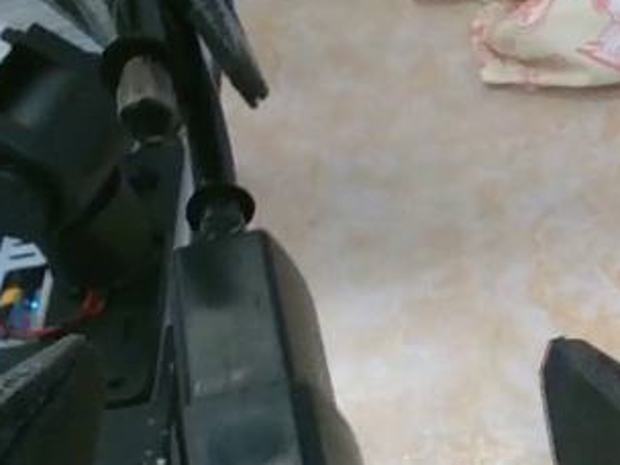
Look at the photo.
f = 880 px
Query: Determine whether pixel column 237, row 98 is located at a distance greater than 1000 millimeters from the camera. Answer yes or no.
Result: No.
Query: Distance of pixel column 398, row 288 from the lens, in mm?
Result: I'd estimate 478 millimeters.
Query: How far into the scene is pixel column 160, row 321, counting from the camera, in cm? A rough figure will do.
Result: Approximately 50 centimeters.
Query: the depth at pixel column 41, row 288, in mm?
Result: It's roughly 536 millimeters from the lens.
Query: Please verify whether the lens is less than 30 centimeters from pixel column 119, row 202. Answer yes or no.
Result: No.
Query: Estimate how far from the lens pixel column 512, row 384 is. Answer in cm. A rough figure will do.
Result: Roughly 42 centimeters from the viewpoint.
